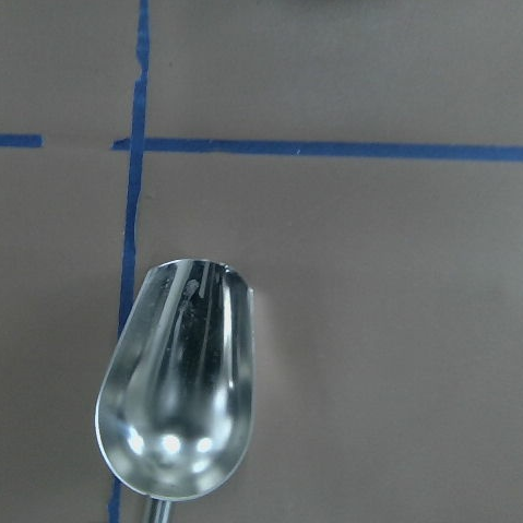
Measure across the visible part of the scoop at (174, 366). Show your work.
Actual size ~ 15.1 cm
Edges: (172, 502), (177, 260)
Size in the image = sqrt((177 - 172)**2 + (502 - 260)**2) = 242 px
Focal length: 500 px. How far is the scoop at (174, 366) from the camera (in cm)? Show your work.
Depth = focal length * actual size / size in the image = 500 * 15.1 / 242 = 31.2 cm
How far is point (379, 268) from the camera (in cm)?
33.4
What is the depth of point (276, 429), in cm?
34.2
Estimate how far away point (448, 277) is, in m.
0.328
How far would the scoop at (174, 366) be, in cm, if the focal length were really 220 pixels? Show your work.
Depth = focal length * actual size / size in the image = 220 * 15.1 / 242 = 13.7 cm
